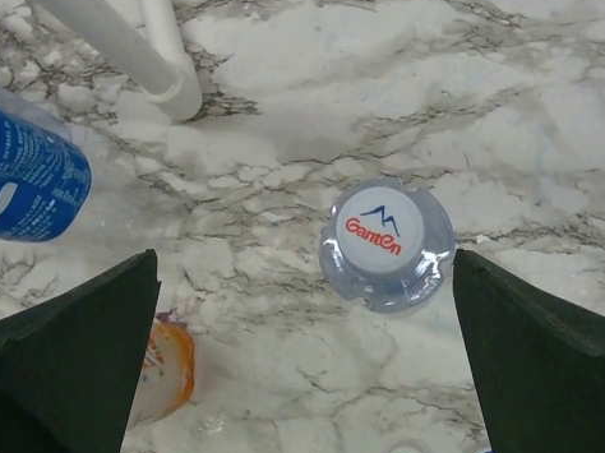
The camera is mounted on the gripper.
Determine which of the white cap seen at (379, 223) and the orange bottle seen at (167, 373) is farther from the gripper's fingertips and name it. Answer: The orange bottle
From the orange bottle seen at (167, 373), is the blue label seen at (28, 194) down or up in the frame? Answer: Up
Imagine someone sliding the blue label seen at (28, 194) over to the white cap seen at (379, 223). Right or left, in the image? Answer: Right
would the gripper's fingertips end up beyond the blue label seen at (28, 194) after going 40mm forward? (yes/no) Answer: No
